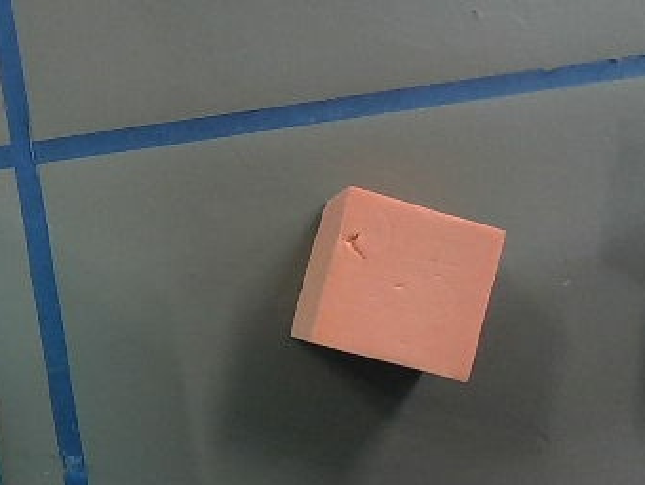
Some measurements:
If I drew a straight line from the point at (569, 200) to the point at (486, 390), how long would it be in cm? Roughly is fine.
9 cm
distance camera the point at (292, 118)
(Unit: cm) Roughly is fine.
39 cm
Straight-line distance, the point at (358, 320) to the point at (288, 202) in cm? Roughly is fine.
8 cm
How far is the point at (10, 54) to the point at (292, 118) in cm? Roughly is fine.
12 cm
